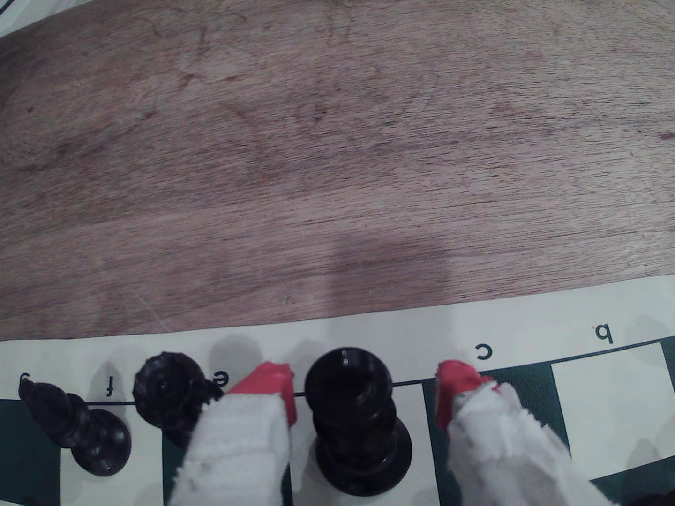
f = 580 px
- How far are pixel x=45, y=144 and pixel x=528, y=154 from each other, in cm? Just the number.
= 21.3
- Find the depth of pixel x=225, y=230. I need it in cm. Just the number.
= 19.2
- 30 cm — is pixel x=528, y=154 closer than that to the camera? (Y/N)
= Y.
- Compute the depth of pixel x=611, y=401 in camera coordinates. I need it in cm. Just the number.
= 14.4
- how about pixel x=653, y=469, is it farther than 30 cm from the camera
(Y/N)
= N.
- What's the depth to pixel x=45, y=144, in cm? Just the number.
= 23.4
